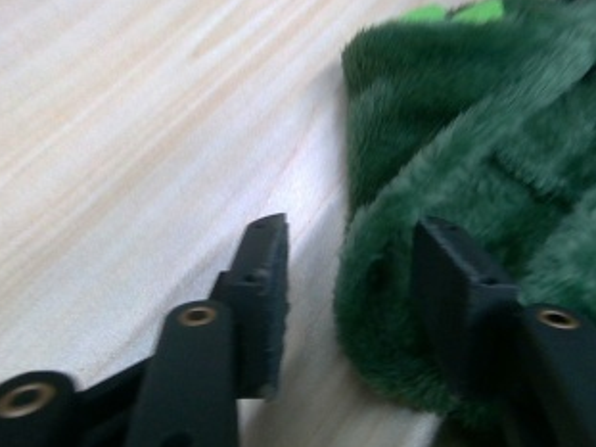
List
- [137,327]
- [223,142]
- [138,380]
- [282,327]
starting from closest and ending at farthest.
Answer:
[138,380] < [282,327] < [137,327] < [223,142]

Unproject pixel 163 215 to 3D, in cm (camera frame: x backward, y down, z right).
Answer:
(-12.5, -0.2, -4.0)

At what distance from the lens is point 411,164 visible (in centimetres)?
8.6

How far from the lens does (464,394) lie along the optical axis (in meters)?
0.070

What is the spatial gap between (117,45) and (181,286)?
95 millimetres

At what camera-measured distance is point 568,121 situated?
12.3 cm

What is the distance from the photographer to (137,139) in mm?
136

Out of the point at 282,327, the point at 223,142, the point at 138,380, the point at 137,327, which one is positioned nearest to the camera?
the point at 138,380

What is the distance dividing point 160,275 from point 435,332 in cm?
7.6

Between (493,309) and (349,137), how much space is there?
0.257 feet

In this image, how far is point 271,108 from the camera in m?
0.143

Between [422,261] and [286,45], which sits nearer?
[422,261]

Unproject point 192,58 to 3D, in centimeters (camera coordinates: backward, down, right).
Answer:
(-15.1, -6.0, -3.8)

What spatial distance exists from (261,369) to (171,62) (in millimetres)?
118

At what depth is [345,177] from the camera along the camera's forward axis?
0.436 ft

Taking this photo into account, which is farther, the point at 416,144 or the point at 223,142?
the point at 223,142

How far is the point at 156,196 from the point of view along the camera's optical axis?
0.128m

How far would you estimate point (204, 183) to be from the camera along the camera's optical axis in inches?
5.13

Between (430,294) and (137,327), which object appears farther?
(137,327)

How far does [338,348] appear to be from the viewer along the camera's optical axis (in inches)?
4.37

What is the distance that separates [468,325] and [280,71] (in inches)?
4.51

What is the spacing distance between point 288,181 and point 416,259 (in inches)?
2.25

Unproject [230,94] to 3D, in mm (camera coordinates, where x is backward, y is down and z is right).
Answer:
(-145, -44, -23)
